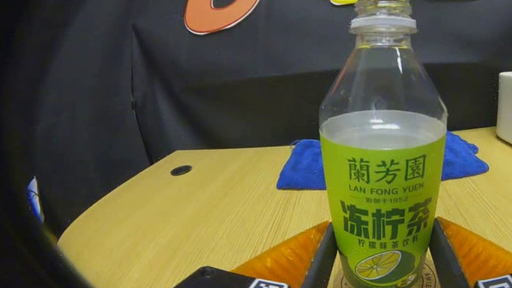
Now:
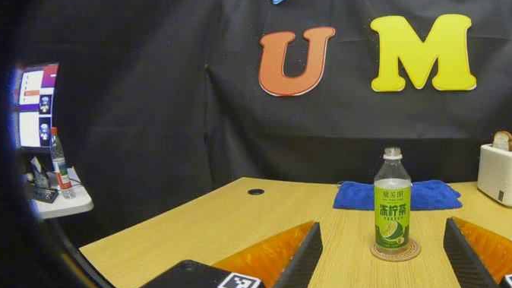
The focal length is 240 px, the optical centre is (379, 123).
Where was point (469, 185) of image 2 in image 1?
[486, 134]
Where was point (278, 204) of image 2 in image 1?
[202, 188]
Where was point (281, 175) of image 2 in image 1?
[222, 140]
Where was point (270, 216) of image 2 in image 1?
[187, 209]
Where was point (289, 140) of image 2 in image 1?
[222, 91]
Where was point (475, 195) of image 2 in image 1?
[501, 149]
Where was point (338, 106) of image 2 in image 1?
[283, 32]
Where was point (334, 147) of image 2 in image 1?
[282, 91]
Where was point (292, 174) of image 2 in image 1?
[234, 138]
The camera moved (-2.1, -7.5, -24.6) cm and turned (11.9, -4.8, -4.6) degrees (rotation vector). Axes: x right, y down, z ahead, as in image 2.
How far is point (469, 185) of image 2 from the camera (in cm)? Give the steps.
In image 1: (486, 134)
Lens distortion: too large to triangulate
Estimated depth ≈ 69.1 cm
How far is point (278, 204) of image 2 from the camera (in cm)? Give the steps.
In image 1: (202, 188)
Lens distortion: too large to triangulate
Estimated depth ≈ 54.1 cm
